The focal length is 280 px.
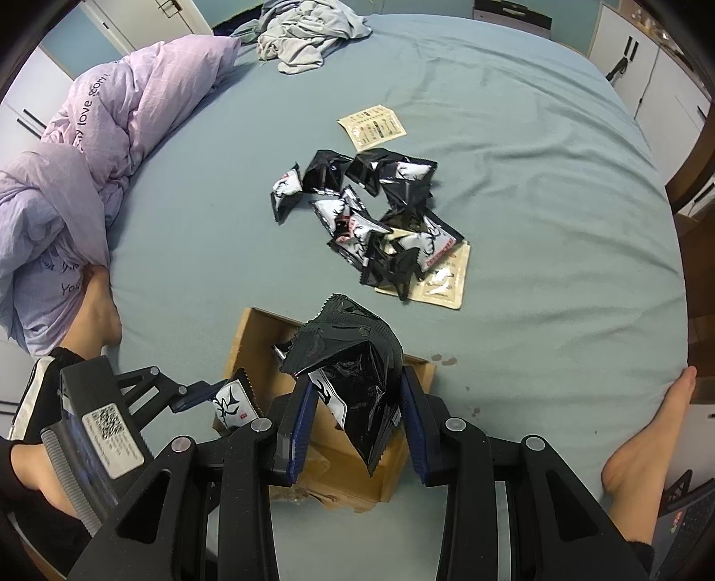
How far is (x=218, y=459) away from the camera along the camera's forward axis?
0.203 ft

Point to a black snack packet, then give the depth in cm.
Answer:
(353, 380), 9.8 cm

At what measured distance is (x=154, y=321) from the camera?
0.35m

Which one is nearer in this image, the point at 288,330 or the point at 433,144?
the point at 288,330

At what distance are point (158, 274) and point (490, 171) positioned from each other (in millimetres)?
526

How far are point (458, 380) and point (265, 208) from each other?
32.5 centimetres

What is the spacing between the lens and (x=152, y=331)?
1.154 ft

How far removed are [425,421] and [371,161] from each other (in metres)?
0.31

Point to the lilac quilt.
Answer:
[90,147]

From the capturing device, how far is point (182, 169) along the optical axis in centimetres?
42.4

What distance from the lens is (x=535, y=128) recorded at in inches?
11.86

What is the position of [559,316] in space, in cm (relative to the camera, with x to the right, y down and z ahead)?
(22.9, 1.5, 25.1)

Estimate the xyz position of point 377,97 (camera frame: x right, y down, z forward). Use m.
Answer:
(0.034, -0.343, 0.367)

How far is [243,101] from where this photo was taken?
44.1cm

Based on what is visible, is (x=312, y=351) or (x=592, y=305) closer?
(x=312, y=351)

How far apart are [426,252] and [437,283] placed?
3.8cm

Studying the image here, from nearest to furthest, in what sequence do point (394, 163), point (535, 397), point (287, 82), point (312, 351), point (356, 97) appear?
point (312, 351) → point (535, 397) → point (394, 163) → point (356, 97) → point (287, 82)

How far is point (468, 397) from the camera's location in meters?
0.26

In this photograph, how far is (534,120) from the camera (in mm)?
305
